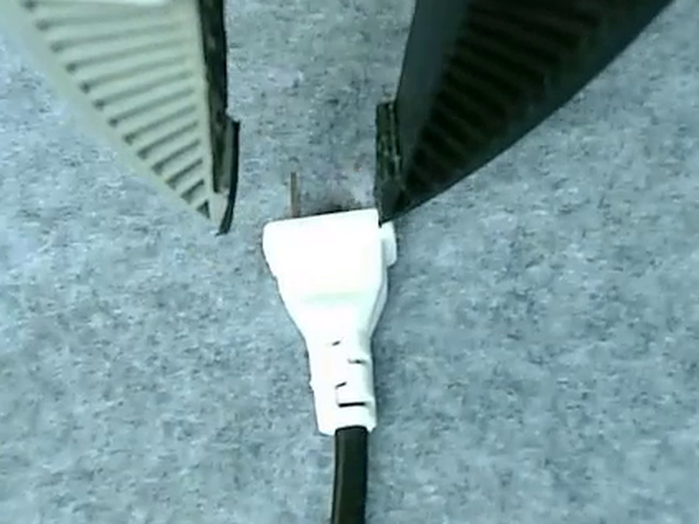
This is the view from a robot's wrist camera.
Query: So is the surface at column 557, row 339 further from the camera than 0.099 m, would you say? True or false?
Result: True
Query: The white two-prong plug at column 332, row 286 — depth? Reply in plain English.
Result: The range from the camera to the white two-prong plug at column 332, row 286 is 0.134 m.
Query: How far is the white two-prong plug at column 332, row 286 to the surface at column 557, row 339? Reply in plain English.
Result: As the crow flies, the white two-prong plug at column 332, row 286 to the surface at column 557, row 339 is 0.040 m.
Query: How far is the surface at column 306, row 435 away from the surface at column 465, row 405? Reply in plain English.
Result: The straight-line distance between the surface at column 306, row 435 and the surface at column 465, row 405 is 0.027 m.
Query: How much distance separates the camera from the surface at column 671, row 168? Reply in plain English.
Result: The depth of the surface at column 671, row 168 is 0.146 m.
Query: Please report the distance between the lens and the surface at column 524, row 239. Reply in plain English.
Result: Along the camera's viewing axis, the surface at column 524, row 239 is 0.141 m out.
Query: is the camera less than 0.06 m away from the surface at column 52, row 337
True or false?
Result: False
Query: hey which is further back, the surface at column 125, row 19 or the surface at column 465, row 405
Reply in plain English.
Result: Ranking the surface at column 125, row 19 and the surface at column 465, row 405 by depth, the farther comes out as the surface at column 465, row 405.
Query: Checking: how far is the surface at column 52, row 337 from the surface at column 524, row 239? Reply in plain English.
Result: Between the surface at column 52, row 337 and the surface at column 524, row 239, the distance is 0.091 m.
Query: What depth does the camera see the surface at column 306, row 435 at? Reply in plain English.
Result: The distance between the lens and the surface at column 306, row 435 is 0.124 m.
